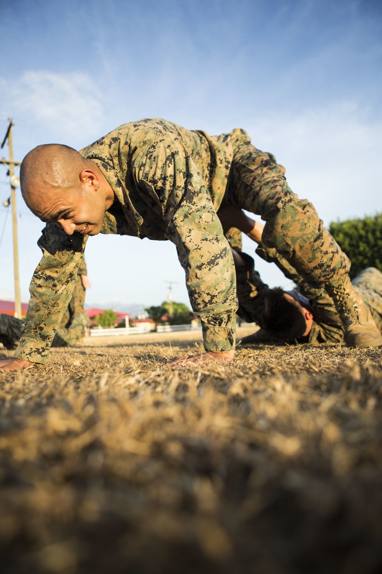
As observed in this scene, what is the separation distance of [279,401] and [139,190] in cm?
172

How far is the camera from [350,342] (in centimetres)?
245

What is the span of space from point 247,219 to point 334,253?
3.39 ft

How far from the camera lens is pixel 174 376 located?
124 centimetres

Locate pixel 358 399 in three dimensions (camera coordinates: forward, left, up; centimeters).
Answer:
(76, -37, -25)

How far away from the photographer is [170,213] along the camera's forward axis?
1938mm

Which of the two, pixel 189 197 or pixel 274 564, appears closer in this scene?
pixel 274 564

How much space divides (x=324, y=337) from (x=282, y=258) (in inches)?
35.4

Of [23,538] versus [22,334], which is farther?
[22,334]

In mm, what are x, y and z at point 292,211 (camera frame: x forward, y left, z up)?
(2302, -672, 498)

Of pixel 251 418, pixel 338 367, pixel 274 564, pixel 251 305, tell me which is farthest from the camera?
pixel 251 305

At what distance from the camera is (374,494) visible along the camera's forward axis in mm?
419

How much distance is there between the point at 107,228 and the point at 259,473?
2.27 m

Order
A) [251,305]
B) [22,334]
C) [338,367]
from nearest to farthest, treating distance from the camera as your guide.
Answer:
[338,367] → [22,334] → [251,305]

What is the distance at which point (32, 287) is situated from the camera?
90.4 inches

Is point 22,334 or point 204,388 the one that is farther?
point 22,334

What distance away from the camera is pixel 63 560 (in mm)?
353

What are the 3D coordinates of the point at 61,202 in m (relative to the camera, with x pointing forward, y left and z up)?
(1.99, 0.74, 0.48)

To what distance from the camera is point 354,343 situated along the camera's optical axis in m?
2.39

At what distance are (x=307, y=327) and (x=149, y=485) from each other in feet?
10.8

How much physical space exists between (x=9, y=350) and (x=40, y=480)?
4.16 metres

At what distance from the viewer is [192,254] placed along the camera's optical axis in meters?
1.77

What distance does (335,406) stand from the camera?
2.29 ft
